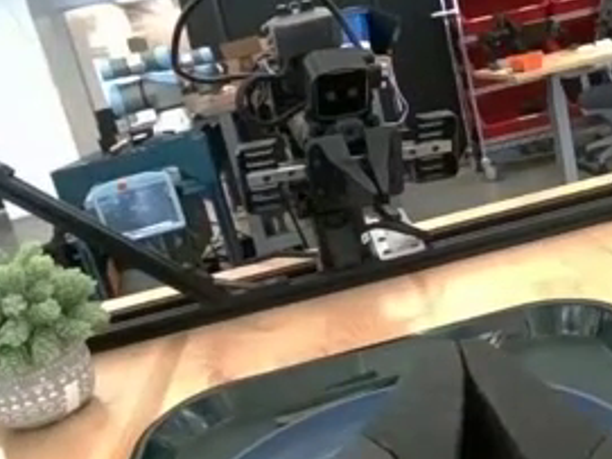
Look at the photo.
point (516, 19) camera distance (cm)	357.7
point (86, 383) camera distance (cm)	63.2
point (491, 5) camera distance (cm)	382.8
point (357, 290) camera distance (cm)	73.4
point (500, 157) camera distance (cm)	408.1
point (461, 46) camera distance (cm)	360.7
